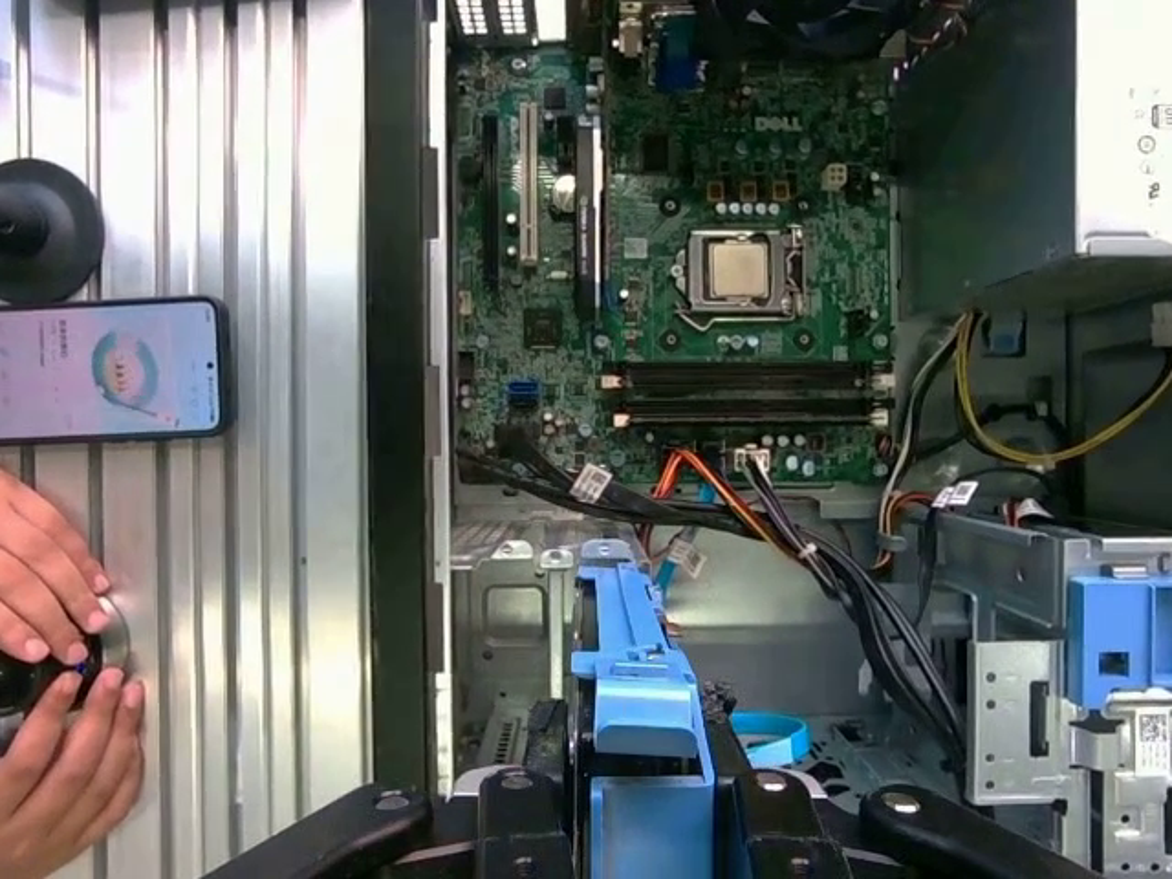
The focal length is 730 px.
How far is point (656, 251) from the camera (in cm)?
40.4
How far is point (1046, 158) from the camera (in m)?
0.282
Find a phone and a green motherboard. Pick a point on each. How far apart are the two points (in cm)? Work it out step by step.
Phone: pixel (119, 367), depth ≈ 40.5 cm
Green motherboard: pixel (742, 206), depth ≈ 40.2 cm
Difference across the image ≈ 36.2 cm
Depth difference = 40.5 - 40.2 = 0.3 cm
Total distance = √(difference across the image² + depth difference²) = √(36.2² + 0.3²) = 36.2 cm
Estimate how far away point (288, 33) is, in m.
0.416
